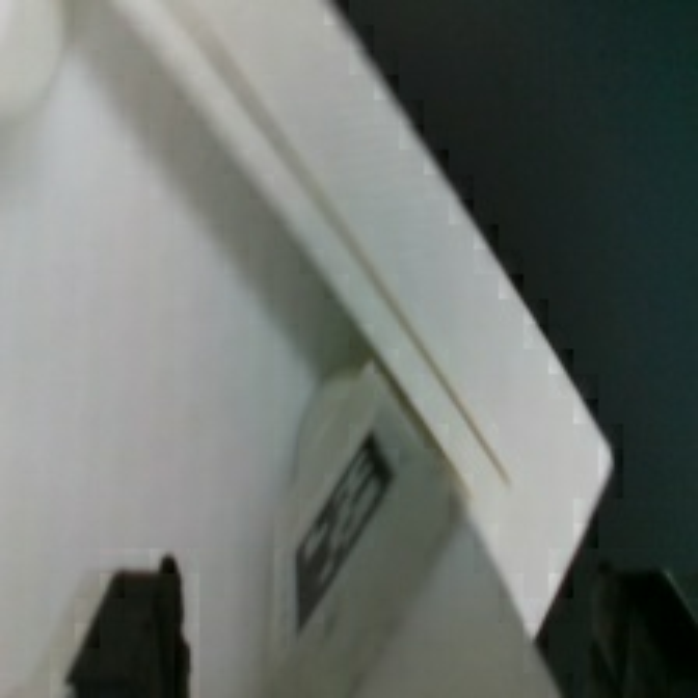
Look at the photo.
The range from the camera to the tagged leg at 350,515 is 8.5 centimetres.
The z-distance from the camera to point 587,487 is 12.2 centimetres.
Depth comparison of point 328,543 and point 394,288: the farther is point 394,288.
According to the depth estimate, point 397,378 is 11.5 centimetres from the camera.
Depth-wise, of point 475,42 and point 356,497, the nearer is point 356,497.
